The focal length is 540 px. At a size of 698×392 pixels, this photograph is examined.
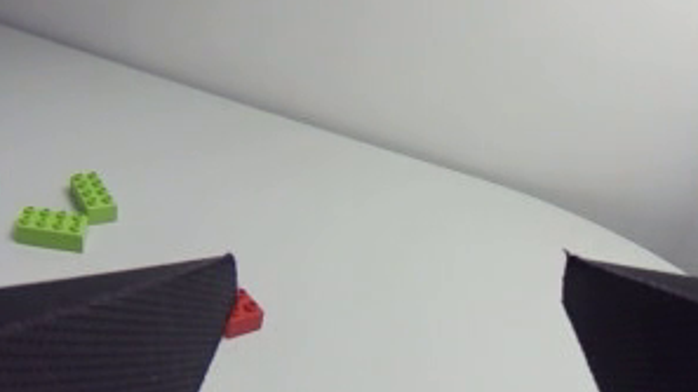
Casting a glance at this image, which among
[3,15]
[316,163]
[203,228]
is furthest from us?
[3,15]

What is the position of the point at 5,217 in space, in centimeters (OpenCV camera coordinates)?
(-32.2, 2.9, 42.8)

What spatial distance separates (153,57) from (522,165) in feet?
2.13

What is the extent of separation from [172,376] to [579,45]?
2.541 feet

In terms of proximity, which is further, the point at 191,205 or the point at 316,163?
the point at 316,163

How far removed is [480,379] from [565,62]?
1.714 feet

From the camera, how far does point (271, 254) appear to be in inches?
19.92

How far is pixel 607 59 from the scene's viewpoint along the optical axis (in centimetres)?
71.9

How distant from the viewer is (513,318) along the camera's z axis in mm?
503

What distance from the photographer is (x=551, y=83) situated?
0.75 metres

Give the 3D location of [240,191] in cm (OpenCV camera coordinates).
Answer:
(-12.3, -0.4, 60.2)

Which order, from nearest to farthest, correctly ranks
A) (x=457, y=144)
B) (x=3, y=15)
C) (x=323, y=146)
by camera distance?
(x=323, y=146)
(x=457, y=144)
(x=3, y=15)

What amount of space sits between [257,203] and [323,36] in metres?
0.33

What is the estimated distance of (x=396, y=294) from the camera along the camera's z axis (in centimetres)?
49.9

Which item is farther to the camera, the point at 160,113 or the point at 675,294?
the point at 160,113

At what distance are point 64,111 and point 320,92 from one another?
395 mm

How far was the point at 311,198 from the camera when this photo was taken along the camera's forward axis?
629mm

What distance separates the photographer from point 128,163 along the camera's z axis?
1.908 feet

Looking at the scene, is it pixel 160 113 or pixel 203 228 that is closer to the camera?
pixel 203 228

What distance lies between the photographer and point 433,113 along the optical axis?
812mm

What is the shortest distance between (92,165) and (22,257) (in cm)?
18.5

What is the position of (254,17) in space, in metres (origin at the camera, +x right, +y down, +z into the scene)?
(-0.153, -0.277, 0.803)

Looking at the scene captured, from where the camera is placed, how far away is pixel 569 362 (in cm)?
45.1
